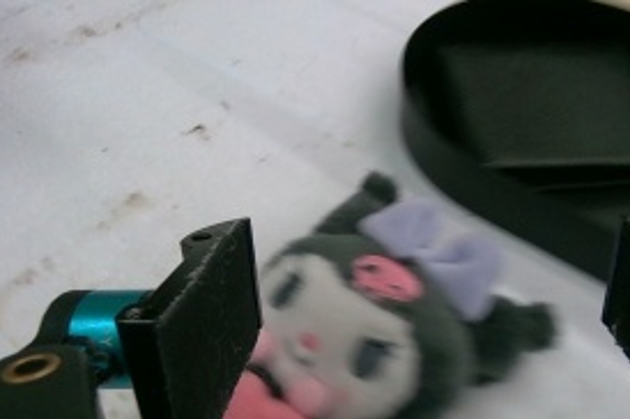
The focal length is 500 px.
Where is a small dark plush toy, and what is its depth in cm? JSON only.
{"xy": [392, 328], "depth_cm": 12.8}
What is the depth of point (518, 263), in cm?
20.5
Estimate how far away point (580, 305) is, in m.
0.20
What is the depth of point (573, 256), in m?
0.20
